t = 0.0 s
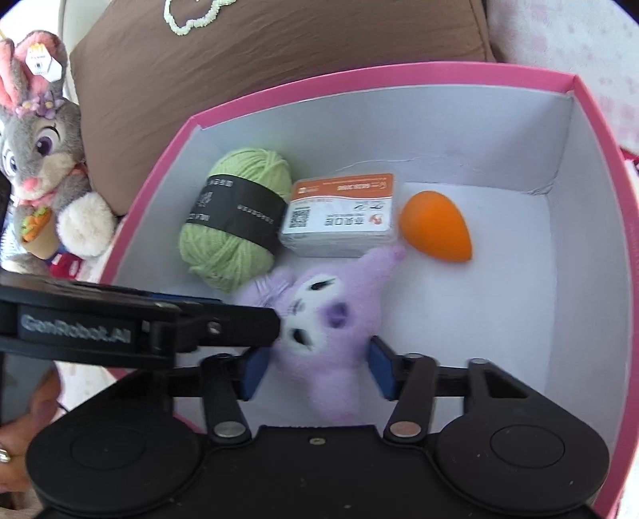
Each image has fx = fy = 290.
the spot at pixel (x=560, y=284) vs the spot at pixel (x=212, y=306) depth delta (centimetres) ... 3
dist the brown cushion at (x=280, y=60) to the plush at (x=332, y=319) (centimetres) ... 20
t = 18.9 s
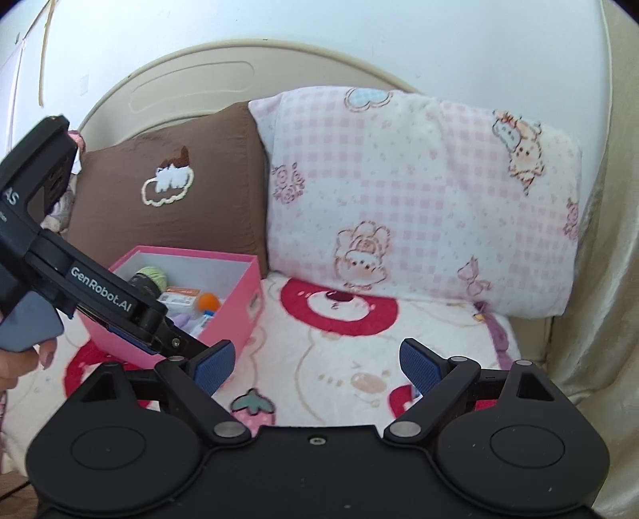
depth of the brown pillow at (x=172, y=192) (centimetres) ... 54
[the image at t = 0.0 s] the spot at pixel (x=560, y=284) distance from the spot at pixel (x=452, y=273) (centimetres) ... 7
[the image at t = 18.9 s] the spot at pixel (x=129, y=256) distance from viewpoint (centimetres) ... 51
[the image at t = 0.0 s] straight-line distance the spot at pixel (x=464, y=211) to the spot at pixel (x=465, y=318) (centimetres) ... 8
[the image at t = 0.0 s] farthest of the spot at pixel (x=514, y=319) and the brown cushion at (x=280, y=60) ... brown cushion at (x=280, y=60)
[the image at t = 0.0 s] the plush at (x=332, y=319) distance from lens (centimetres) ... 14
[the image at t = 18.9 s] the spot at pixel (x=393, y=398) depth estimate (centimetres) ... 36
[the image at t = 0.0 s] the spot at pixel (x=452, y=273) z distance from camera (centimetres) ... 18
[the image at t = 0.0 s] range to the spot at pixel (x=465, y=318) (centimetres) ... 16
